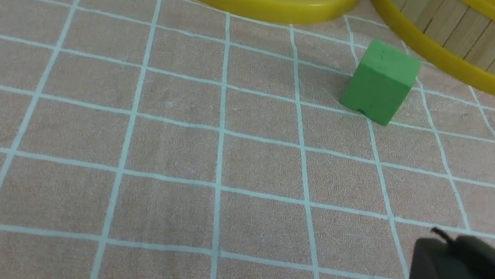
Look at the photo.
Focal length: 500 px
estimated width of the green cube: 34 mm
the green cube camera depth: 307 mm
